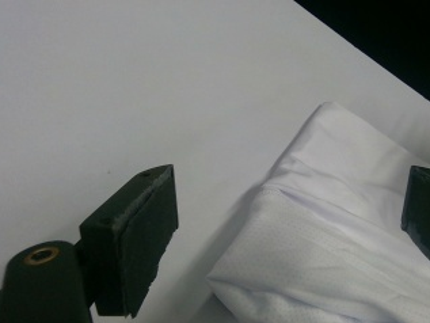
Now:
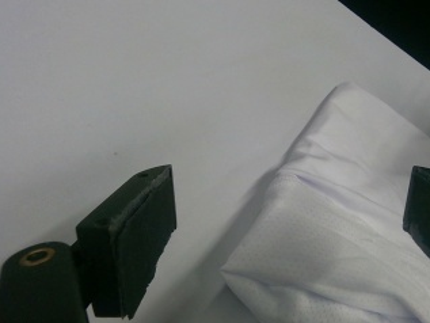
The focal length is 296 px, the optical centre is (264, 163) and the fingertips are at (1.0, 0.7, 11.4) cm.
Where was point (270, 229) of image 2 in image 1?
[253, 239]
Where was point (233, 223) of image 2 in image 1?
[220, 234]
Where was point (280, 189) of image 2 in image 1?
[263, 202]
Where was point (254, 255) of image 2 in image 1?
[237, 263]
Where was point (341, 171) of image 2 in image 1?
[322, 186]
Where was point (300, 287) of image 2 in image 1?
[280, 292]
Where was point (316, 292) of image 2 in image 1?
[295, 297]
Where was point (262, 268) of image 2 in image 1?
[245, 275]
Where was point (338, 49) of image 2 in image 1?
[323, 70]
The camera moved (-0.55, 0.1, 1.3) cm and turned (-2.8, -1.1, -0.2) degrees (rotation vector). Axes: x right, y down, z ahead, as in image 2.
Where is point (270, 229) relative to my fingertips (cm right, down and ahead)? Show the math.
Match in image 1: (253, 239)
Lens distortion: small, but there's too little parallax to triangulate reliably
Estimated depth ≈ 14.2 cm
Right of the camera = (x − centre x) × depth / focal length = (270 − 264) × 14.2 / 296 = 0.3 cm
Down from the camera = (y − centre y) × depth / focal length = (229 − 163) × 14.2 / 296 = 3.2 cm
Offset = (right, down, depth) − fingertips = (0.3, 3.2, 14.2) − (1.0, 0.7, 11.4) = (-0.7, 2.5, 2.8) cm
Would closing now pinch that exact spot? no
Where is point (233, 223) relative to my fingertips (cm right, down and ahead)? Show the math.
Match in image 1: (220, 234)
Lens distortion: small
With the camera's turn undone = (220, 234) rotated by (2.8, 1.1, 0.2) degrees = (226, 219)
Parallax in x = 226 − 233 = -7 px, too small to triangulate
Estimated depth ≈ 14.7 cm
Right of the camera = (x − centre x) × depth / focal length = (233 − 264) × 14.7 / 296 = -1.5 cm
Down from the camera = (y − centre y) × depth / focal length = (223 − 163) × 14.7 / 296 = 3.0 cm
Offset = (right, down, depth) − fingertips = (-1.5, 3.0, 14.7) − (1.0, 0.7, 11.4) = (-2.5, 2.3, 3.3) cm
Would closing now pinch that exact spot? no
